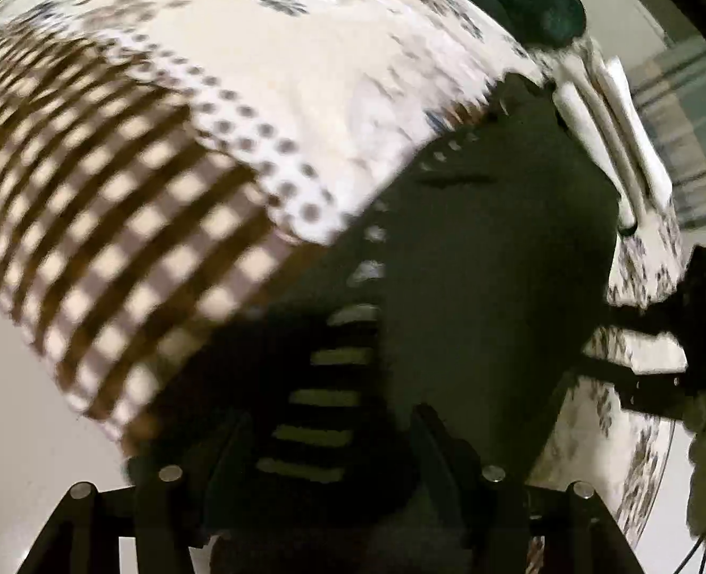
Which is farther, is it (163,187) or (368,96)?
(368,96)

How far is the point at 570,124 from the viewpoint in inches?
14.95

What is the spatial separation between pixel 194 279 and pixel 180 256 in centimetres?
1.4

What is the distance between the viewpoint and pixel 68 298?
4.55 inches

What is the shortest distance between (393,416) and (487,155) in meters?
0.225

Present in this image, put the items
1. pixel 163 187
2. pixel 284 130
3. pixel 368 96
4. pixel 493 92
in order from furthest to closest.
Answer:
pixel 493 92
pixel 368 96
pixel 284 130
pixel 163 187

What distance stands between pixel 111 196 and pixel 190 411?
11.9cm

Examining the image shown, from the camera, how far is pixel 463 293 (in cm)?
18.6

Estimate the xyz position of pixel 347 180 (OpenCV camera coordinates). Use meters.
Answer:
(-0.002, -0.064, 0.190)

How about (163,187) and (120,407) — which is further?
(163,187)

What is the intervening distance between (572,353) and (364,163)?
200mm

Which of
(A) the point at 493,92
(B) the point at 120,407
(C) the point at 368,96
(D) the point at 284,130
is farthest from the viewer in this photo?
(A) the point at 493,92

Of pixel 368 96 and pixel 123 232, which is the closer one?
pixel 123 232

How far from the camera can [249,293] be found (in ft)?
0.501

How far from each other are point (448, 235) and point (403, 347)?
0.080 m

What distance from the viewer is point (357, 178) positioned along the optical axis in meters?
0.193

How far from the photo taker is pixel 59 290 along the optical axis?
0.114 m

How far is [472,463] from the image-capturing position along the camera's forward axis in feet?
0.252

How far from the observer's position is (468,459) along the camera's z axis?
0.259 feet

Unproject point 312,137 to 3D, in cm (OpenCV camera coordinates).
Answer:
(-2.3, -9.2, 18.5)

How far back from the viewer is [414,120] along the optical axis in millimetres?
233

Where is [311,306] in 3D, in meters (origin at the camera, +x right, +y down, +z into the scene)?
(-0.021, 0.010, 0.162)

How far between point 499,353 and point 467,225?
0.085 m
